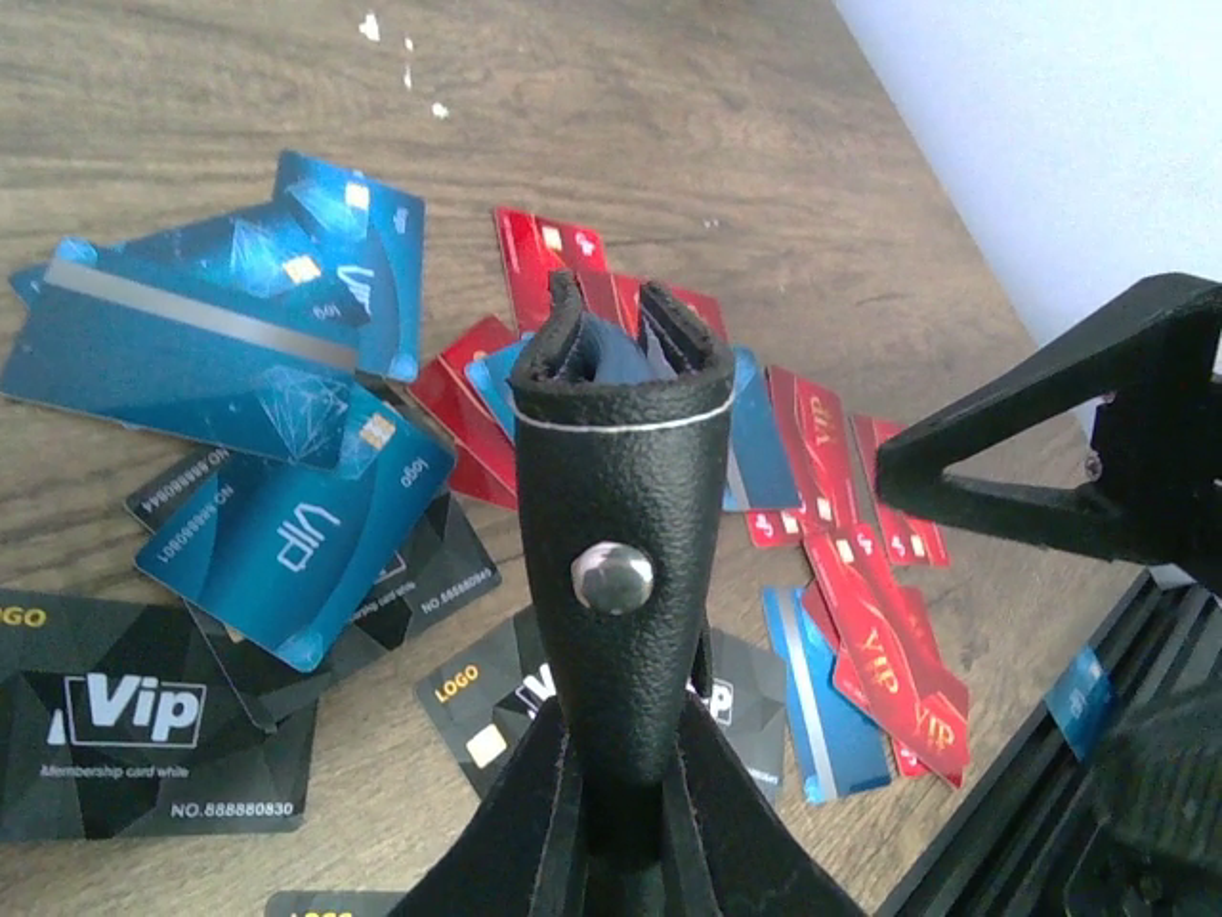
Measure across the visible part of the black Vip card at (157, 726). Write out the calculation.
True size ≈ 5.3 cm
Opposite edges: (157, 606), (157, 833)
Size in pixels = 833 - 606 = 227 px
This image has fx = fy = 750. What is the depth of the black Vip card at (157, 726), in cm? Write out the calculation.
Distance = focal length · true size / size in pixels = 750 · 5.3 / 227 = 17.5 cm
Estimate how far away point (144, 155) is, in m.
0.238
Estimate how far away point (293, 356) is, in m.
0.236
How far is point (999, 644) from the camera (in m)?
0.405
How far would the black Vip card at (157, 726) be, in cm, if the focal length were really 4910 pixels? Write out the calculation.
Distance = focal length · true size / size in pixels = 4910 · 5.3 / 227 = 114.6 cm
